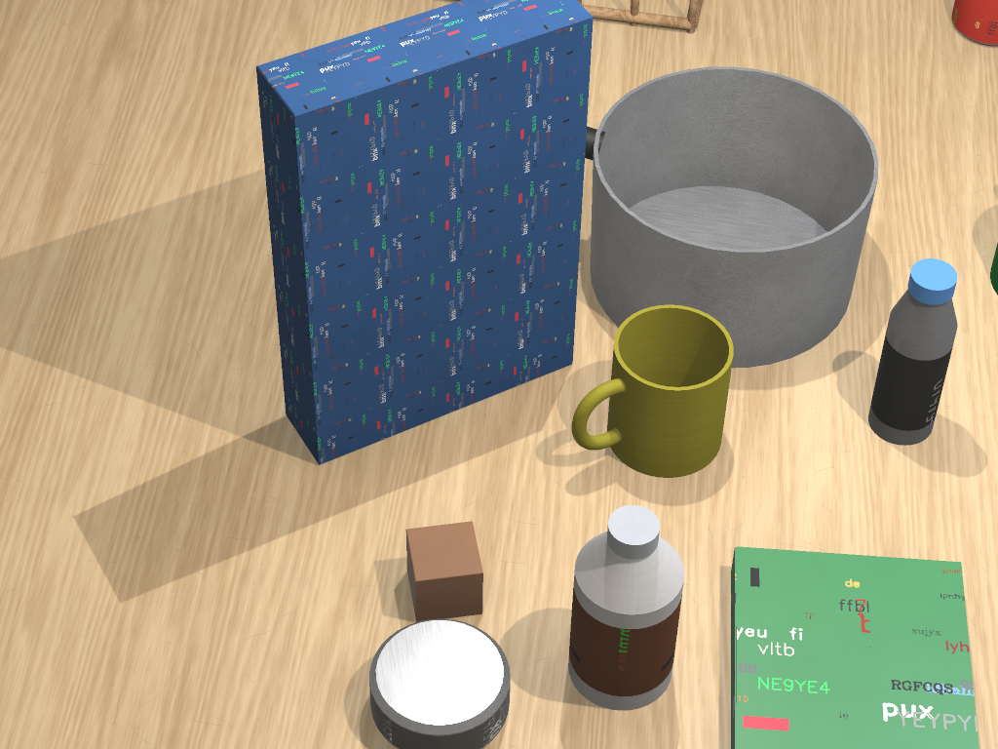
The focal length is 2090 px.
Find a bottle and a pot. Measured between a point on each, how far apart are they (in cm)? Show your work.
Bottle: pixel (915, 355), depth ≈ 137.6 cm
Pot: pixel (732, 193), depth ≈ 161.0 cm
Gap in the image plane ≈ 15.8 cm
Depth gap = 161.0 − 137.6 = 23.4 cm
Straight-line distance = √(gap in the image plane² + depth gap²) = √(15.8² + 23.4²) = 28.2 cm
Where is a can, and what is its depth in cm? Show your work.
Location: (440, 687)
Edges: (369, 684), (510, 684)
Size in pixels = 510 − 369 = 141 px
Physical size ≈ 8.4 cm
Depth = focal length × physical size / size in pixels = 2090 × 8.4 / 141 = 124.5 cm
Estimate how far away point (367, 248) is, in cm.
130.1
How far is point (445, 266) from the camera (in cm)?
134.9
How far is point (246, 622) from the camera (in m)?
1.326
